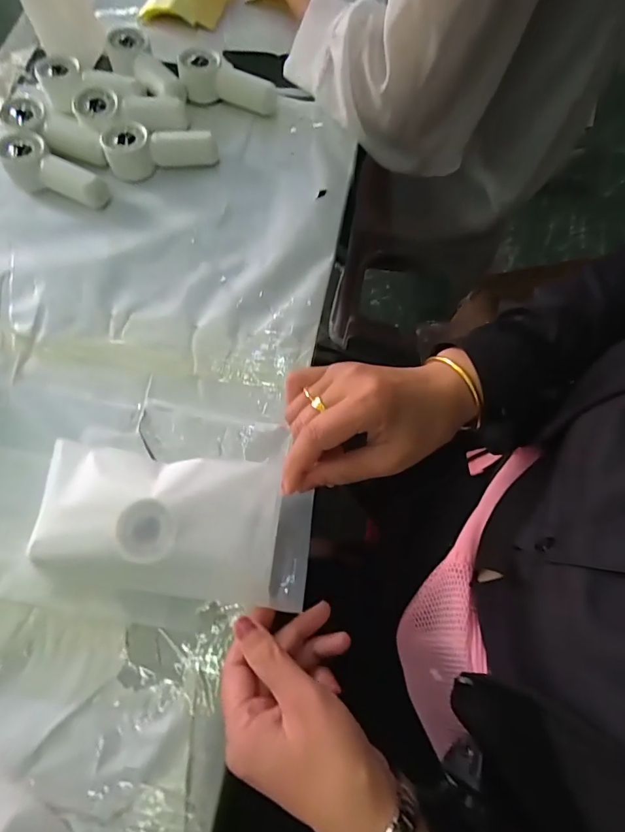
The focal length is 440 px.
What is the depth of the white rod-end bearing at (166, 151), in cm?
44.6
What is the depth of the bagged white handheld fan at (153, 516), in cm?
32.4
